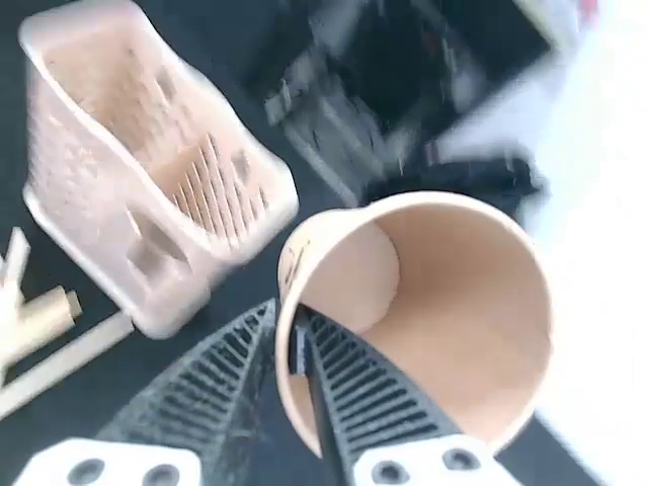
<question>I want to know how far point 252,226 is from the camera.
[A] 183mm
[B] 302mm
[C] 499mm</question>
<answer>[B]</answer>
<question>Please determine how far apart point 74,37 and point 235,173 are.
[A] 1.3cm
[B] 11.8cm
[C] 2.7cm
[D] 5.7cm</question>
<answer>[B]</answer>
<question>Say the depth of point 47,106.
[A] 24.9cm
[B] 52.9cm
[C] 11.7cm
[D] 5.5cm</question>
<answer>[A]</answer>
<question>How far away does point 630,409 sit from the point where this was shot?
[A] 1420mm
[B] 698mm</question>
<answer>[B]</answer>
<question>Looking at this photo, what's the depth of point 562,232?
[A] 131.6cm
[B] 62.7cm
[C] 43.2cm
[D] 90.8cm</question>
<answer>[D]</answer>
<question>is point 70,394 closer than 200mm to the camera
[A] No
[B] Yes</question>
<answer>[A]</answer>
